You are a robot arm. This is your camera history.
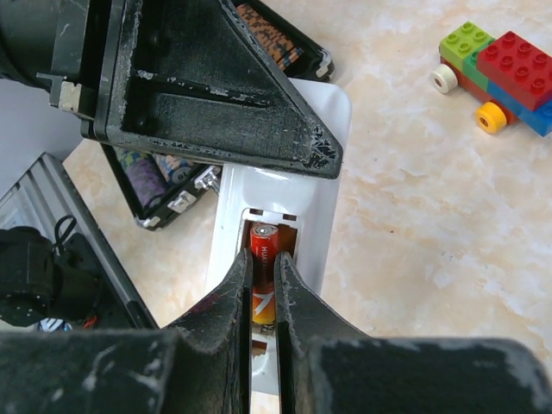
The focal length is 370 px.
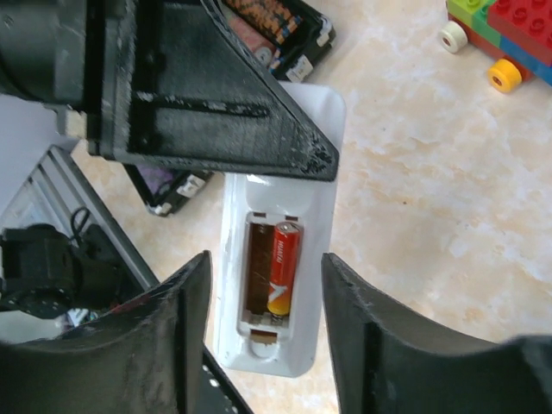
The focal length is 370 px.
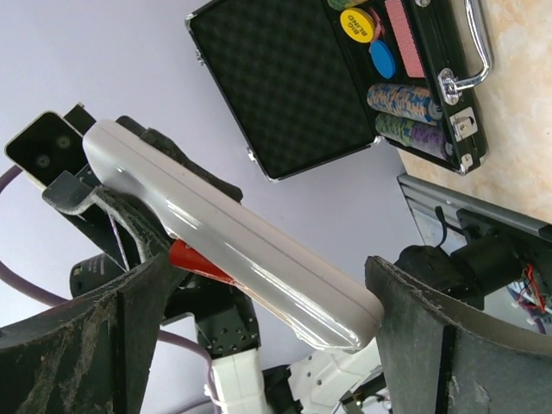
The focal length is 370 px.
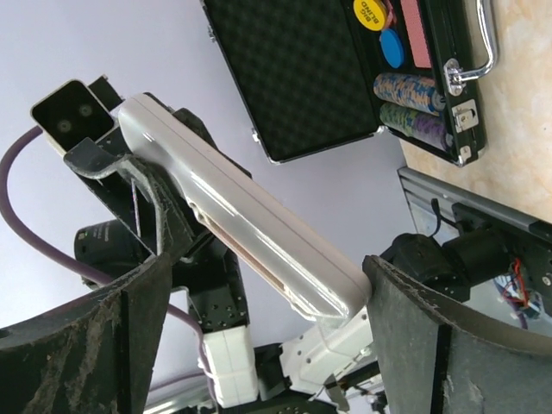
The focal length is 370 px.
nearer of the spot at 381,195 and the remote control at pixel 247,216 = the remote control at pixel 247,216
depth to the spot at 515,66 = 32 centimetres
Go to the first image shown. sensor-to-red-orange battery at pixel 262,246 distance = 14 centimetres
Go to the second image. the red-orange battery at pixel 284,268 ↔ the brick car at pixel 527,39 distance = 26 centimetres
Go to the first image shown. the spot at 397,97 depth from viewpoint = 40 centimetres
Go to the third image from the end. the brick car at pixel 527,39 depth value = 27 centimetres
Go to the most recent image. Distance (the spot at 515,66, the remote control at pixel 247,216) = 31 centimetres
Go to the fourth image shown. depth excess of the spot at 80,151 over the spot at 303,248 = 10 centimetres
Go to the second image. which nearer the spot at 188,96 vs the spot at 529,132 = the spot at 188,96
